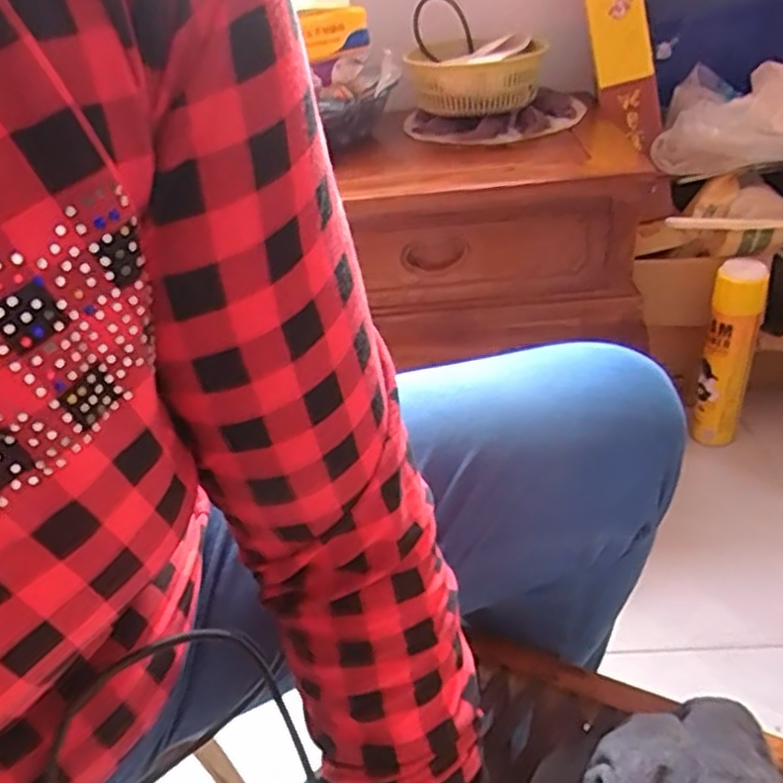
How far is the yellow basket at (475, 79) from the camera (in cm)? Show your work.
Edge pixels: (407, 77), (539, 77)
Actual size ≈ 20.5 cm
Apparent size = 539 - 407 = 132 px
Focal length ≈ 710 px
Depth = focal length × actual size / apparent size = 710 × 20.5 / 132 = 110.3 cm
